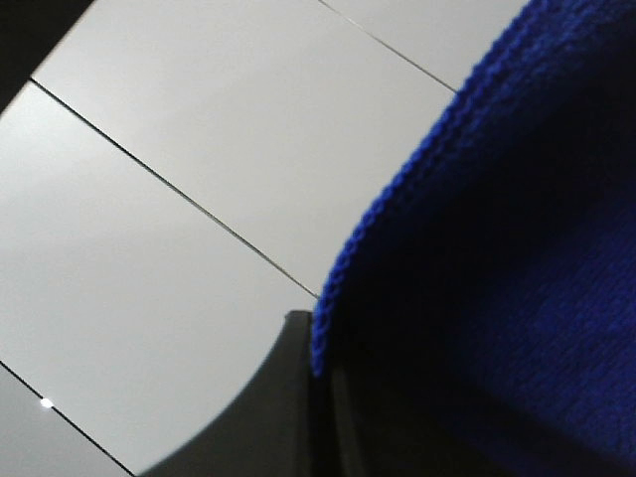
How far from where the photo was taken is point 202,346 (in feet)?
2.328

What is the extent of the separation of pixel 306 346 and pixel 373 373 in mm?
15

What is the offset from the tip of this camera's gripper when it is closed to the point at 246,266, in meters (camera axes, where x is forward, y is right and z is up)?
(0.598, -0.101, -0.042)

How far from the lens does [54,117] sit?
763 millimetres

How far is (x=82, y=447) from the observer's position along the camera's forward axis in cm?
70.0

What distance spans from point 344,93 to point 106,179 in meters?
0.382

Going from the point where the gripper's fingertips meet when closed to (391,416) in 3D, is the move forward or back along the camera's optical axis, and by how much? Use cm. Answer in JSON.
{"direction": "back", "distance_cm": 4.7}

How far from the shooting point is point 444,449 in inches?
2.56

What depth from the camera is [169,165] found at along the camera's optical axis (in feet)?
2.441

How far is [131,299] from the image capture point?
2.367 feet

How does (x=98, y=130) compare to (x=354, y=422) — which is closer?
(x=354, y=422)

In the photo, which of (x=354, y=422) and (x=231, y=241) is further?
(x=231, y=241)

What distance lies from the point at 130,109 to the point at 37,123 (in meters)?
0.146

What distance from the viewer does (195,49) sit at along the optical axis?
30.03 inches

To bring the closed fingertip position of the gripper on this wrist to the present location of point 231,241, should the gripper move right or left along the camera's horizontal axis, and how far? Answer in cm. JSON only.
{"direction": "left", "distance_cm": 12.5}

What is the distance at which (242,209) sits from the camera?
2.400 feet

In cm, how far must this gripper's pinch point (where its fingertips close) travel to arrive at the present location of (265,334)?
60.7

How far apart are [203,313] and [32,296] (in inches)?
10.03

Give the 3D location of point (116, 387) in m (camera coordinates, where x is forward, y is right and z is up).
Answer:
(0.709, -0.286, -0.244)

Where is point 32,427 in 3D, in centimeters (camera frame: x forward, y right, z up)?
(70.7, -40.6, -30.2)

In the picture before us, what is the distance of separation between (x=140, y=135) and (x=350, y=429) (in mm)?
750

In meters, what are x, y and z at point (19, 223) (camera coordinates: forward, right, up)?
(0.743, -0.445, -0.009)

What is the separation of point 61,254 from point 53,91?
255 millimetres

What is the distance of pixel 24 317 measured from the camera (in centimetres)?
72.6
